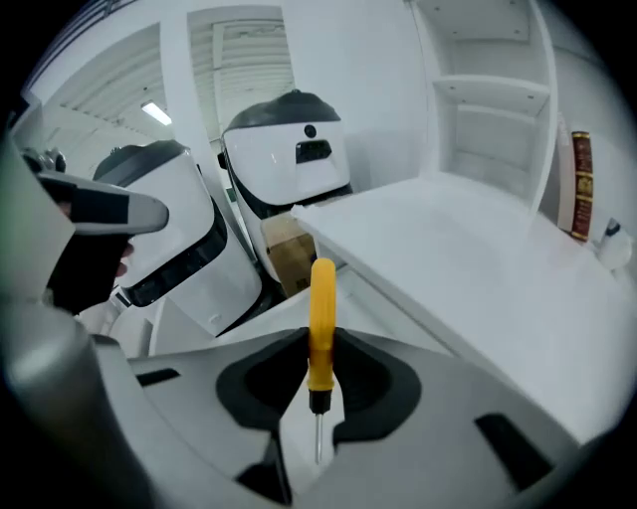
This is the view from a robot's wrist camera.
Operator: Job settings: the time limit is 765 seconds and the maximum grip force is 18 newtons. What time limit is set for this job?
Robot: The time limit for this job is 765 seconds.
Operator: Would you say the spot at pixel (353, 182) sits under 39 cm away from the camera? Answer yes or no.
Robot: No
Operator: From the camera's point of view, is the yellow handle at (321, 308) more than 6 cm away? Answer yes or no.
Robot: Yes
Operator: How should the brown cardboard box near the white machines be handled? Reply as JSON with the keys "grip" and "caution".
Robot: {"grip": "hold it gently by opposite sides", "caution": "avoid crushing the cardboard or bumping the machines beside it"}
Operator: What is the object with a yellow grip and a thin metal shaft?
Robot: A screwdriver
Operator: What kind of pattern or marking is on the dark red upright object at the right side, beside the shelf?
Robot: Gold-coloured markings
